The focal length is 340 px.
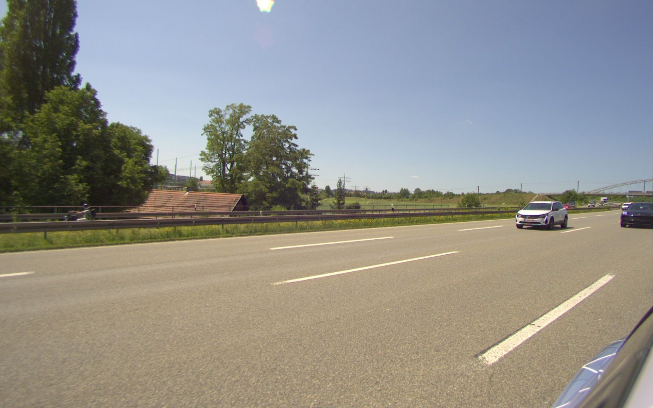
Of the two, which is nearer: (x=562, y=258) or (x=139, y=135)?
(x=562, y=258)

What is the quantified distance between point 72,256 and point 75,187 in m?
21.2

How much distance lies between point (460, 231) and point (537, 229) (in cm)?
541

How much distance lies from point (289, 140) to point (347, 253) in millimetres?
33478

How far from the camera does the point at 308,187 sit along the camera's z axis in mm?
37206

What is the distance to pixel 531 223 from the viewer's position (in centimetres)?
1973

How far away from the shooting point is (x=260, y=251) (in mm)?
9842

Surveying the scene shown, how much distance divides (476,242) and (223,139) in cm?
4287

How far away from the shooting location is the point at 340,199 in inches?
1821

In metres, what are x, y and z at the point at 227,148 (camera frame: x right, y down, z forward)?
(-14.88, -7.84, 53.12)

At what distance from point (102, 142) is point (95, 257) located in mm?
27678

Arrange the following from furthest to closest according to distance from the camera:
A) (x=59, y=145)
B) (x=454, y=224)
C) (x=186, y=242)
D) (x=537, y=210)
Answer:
(x=59, y=145)
(x=454, y=224)
(x=537, y=210)
(x=186, y=242)

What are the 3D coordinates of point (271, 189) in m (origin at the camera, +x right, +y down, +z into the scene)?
(-5.54, -1.16, 37.03)

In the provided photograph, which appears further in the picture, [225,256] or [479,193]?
[479,193]

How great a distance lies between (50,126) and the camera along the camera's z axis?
91.1 ft

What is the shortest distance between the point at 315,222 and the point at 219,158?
113ft

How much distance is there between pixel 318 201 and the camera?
149 feet

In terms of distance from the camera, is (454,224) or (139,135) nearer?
(454,224)

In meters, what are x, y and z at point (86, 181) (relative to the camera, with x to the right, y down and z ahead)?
(-19.68, -1.49, 28.19)

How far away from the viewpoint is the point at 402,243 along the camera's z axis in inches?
475

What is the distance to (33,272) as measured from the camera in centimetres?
694

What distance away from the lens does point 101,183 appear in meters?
28.6

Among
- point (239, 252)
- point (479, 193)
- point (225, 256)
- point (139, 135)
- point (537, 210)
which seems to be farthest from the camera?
point (479, 193)
